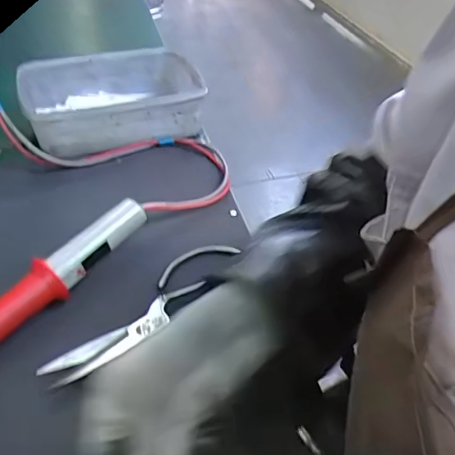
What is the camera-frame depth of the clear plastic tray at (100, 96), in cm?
62.1
